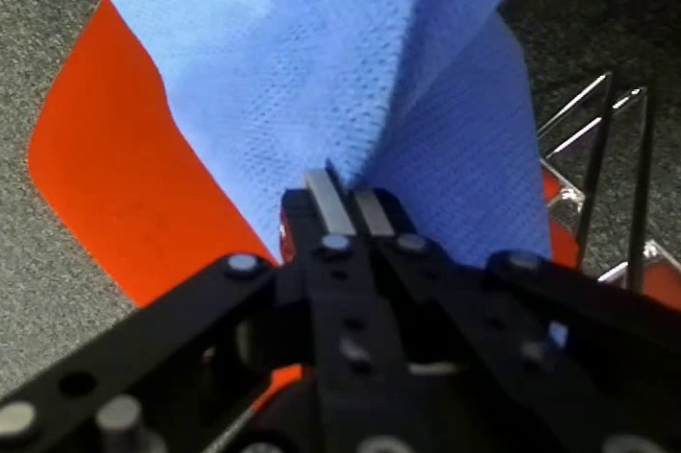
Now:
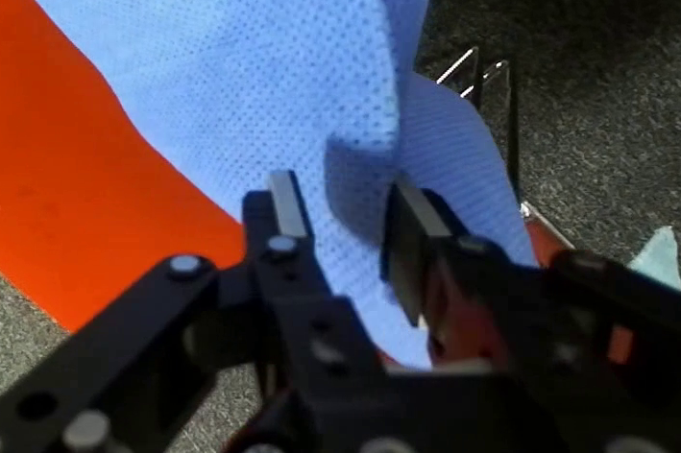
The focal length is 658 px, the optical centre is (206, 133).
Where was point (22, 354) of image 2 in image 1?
hidden
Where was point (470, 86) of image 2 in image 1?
[600, 114]
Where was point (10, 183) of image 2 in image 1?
[125, 195]
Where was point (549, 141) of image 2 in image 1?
out of view
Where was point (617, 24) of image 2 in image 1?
out of view
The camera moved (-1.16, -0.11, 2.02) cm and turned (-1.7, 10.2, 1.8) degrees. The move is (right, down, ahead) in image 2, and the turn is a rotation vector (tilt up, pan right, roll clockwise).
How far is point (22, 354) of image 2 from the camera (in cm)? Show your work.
In image 1: hidden, so can't triangulate
Depth ~ 142.7 cm
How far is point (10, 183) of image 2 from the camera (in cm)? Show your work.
In image 1: (125, 195)
Lens distortion: small
Corrected for the turn = (125, 195) rotated by (1.7, -10.2, -1.8) degrees = (4, 182)
Disparity in x = 4 - 10 = -6 px, too small to triangulate
Depth ~ 67.4 cm
